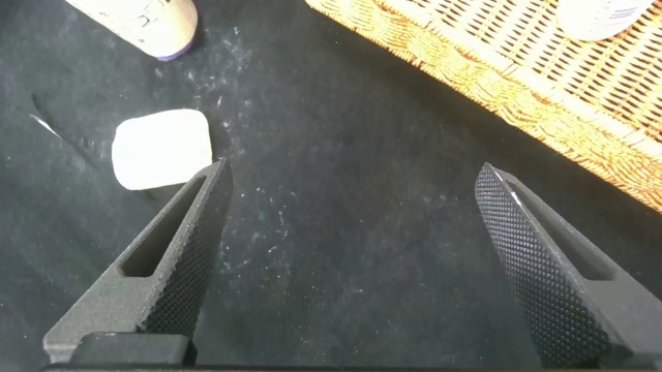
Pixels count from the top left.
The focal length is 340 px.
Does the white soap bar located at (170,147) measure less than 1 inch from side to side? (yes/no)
No.
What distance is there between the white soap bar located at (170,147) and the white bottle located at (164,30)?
It's about 3.8 inches.
